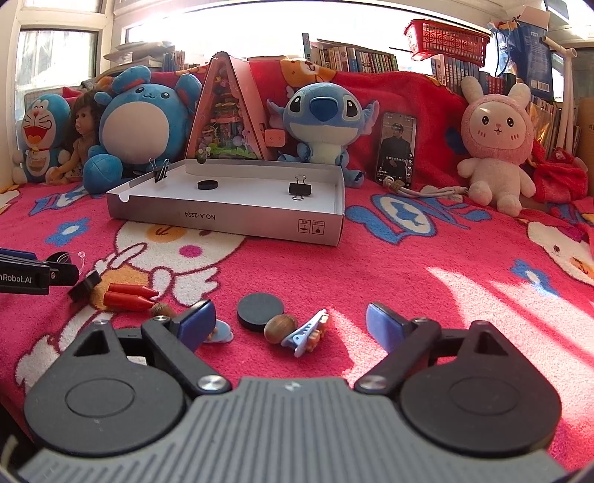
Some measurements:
**Question:** how far past the spot at (353, 111) is the spot at (261, 12), depth-wise
(A) 2.0 in (B) 3.9 in (C) 7.5 in
**Answer:** (C)

**Question:** how far past the spot at (337, 219) is the spot at (336, 86), depth-wise
(A) 6.9 in (B) 3.7 in (C) 2.0 in (D) 12.9 in
**Answer:** (A)

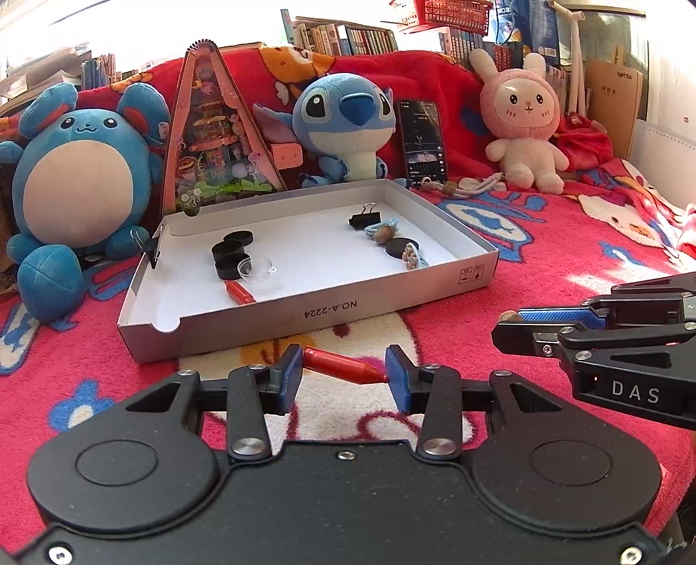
**Question:** how far past the spot at (178, 311) is the spot at (474, 116), depth-wise
(A) 12.9 in (B) 30.6 in (C) 47.1 in (D) 19.9 in
**Answer:** (A)

